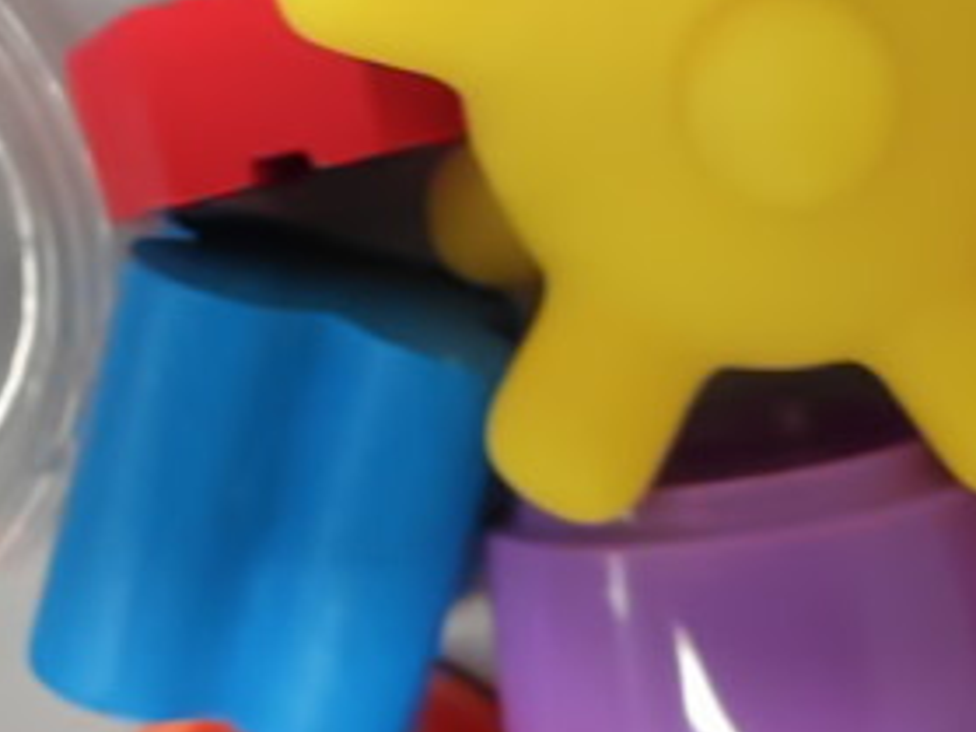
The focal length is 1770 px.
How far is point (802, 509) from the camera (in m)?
0.146
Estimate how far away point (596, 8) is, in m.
0.127
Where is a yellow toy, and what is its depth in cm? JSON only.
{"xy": [774, 47], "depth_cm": 11.8}
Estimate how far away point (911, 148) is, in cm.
13.0
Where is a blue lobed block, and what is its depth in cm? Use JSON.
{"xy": [285, 474], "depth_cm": 15.5}
